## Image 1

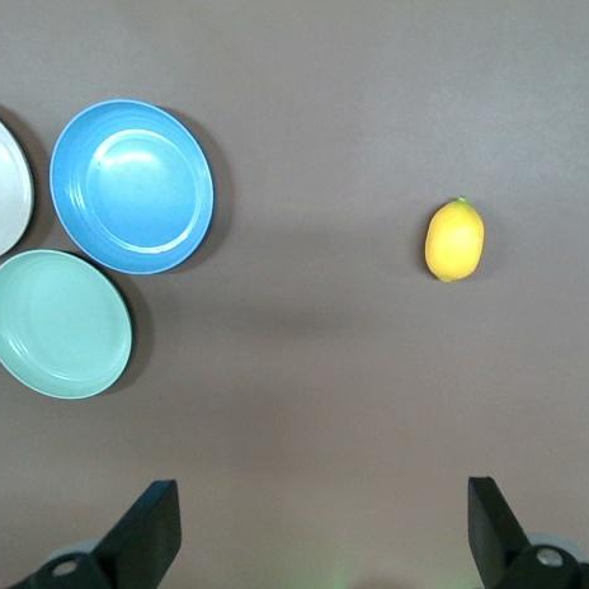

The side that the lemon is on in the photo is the right.
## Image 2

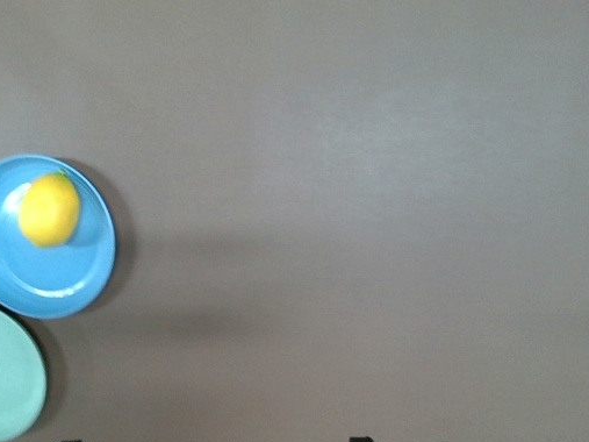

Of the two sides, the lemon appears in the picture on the left.
